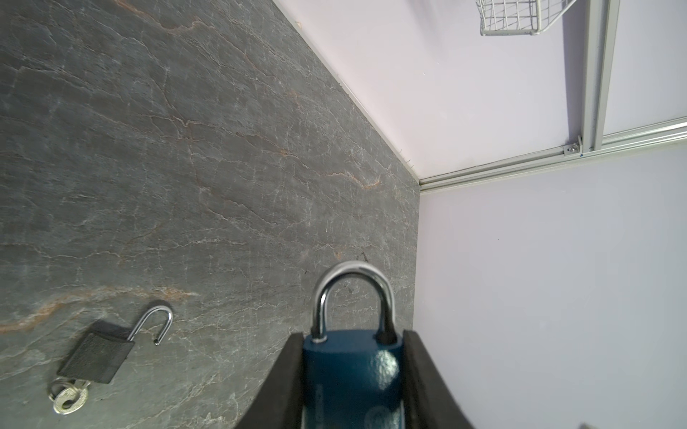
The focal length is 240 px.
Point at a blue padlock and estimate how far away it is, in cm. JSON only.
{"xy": [351, 361], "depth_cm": 7.9}
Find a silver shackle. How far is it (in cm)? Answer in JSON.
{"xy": [351, 269], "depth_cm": 9.1}
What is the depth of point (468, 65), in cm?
45.6
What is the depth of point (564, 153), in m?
0.569
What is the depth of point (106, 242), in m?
0.200
